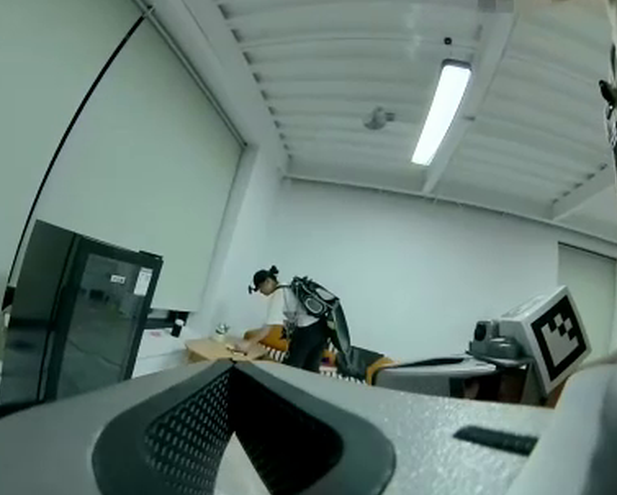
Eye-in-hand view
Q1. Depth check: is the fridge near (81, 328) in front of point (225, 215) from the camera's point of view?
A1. yes

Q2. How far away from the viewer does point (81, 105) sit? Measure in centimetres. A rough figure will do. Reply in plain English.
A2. The distance from the camera to point (81, 105) is 84 cm.

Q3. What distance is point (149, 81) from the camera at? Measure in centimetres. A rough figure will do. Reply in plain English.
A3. Measured from the camera, point (149, 81) is 124 cm away.

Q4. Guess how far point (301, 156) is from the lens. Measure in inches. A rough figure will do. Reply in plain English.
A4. Along the camera's viewing axis, point (301, 156) is 132 in out.

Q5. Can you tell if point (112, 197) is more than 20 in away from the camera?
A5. yes

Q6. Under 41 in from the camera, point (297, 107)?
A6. no

